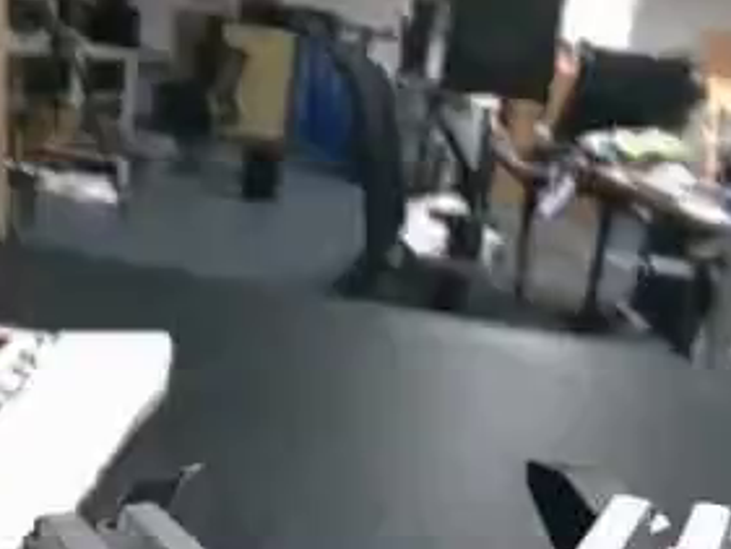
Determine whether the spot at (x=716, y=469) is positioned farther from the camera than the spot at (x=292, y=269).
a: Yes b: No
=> b
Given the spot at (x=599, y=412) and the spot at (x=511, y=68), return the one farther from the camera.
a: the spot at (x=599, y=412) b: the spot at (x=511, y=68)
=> b
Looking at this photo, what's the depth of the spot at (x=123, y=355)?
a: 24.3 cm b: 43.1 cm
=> b
